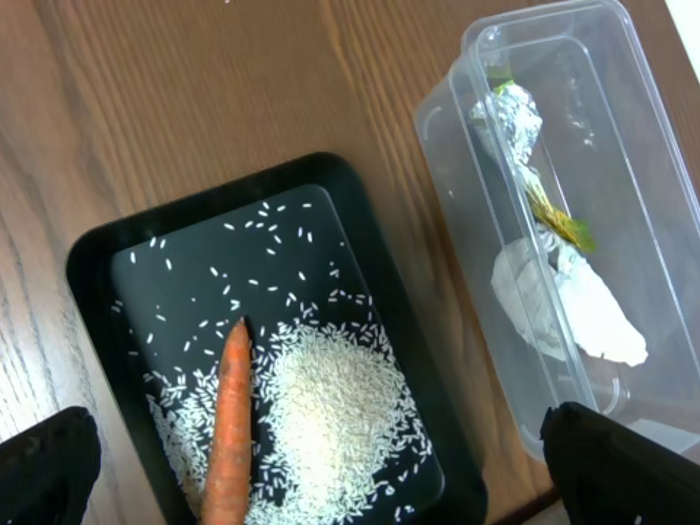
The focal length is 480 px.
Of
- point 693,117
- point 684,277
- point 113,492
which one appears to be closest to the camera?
point 113,492

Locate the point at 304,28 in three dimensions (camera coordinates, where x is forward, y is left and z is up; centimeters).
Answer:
(35.1, 3.5, 17.5)

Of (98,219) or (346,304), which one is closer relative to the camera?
(98,219)

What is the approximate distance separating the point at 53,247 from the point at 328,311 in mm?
182

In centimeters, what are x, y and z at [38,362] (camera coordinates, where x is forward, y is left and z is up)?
(27.2, 18.8, -6.0)

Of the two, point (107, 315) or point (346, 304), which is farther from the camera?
point (346, 304)

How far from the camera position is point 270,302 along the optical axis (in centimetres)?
31.9

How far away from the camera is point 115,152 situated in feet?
0.978

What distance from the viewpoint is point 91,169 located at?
29.3 centimetres

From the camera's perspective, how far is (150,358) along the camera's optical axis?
0.293 metres

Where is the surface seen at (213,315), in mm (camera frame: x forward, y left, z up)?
(307, 90, -35)

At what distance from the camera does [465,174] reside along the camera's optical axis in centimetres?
32.0

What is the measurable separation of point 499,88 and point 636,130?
101 mm

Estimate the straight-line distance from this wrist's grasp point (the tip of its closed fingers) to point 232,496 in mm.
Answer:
222

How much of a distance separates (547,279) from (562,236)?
93 mm

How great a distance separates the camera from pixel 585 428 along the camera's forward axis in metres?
0.086

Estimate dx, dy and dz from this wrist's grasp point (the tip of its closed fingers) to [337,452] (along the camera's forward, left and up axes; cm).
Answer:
(22.8, 0.1, -9.6)

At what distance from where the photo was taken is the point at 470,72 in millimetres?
280

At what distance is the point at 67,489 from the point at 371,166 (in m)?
0.303

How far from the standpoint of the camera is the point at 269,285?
320 mm

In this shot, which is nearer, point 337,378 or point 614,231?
point 337,378

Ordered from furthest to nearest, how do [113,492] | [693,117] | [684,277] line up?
[693,117]
[684,277]
[113,492]

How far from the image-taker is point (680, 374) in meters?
0.359

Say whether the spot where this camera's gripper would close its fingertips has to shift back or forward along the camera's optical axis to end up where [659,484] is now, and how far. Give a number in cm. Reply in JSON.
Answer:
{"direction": "back", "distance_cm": 2.7}

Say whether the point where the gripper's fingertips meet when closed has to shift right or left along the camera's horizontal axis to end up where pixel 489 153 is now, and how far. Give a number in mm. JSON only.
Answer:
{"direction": "right", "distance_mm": 91}

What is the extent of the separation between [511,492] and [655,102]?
11.52 inches

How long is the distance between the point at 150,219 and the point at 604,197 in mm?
326
